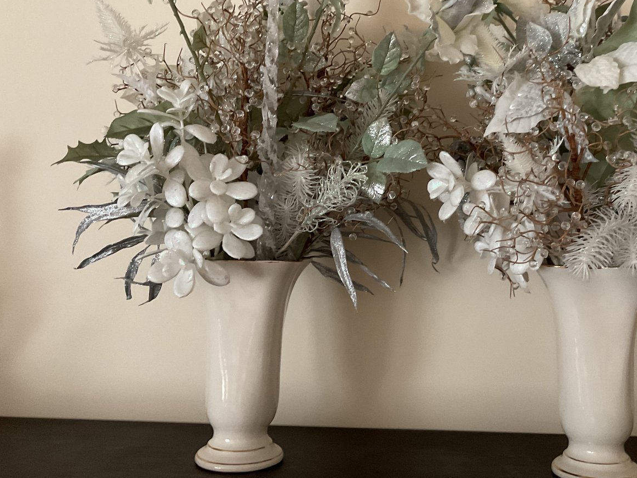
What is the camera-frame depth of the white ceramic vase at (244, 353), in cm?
70.0
